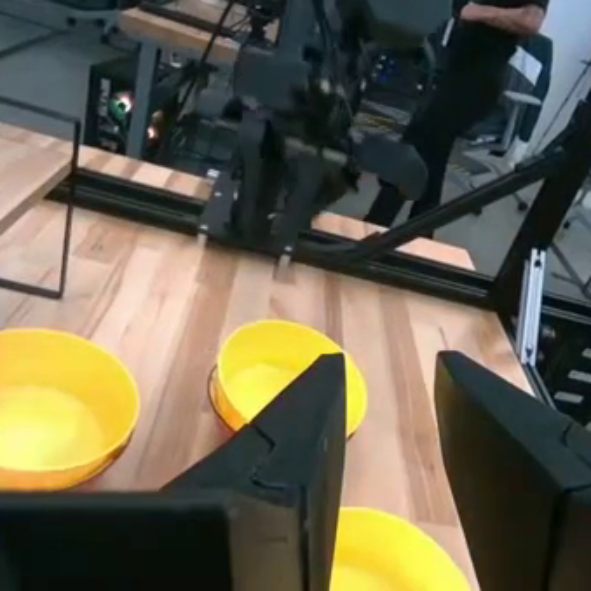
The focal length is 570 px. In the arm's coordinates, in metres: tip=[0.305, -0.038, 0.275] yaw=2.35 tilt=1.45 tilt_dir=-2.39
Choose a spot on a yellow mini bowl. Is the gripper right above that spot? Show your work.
Yellow mini bowl: pixel (387, 558)
Going straight down, the gripper lands: below the picture
Error right in the picture ≈ 0.078 m
Error up in the picture ≈ 0.145 m
Picture right, in the arm's axes = (cos(yaw), sin(yaw)) = (cos(2.35), sin(2.35)) = (-0.703, 0.711)
Picture up, in the arm's axes = (-sin(yaw), cos(yaw)) = (-0.711, -0.703)
Move = error right × picture right + error up × picture up = 0.078 × (-0.703, 0.711) + 0.145 × (-0.711, -0.703) = (-0.158, -0.046) m
New position = tip + move = (0.305, -0.038) + (-0.158, -0.046) = (0.147, -0.084) m
Distance to move = √((-0.158)² + (-0.046)²) = 0.165 m
Lined up (within 0.02 m)? 0.165 ≥ 0.02, so no
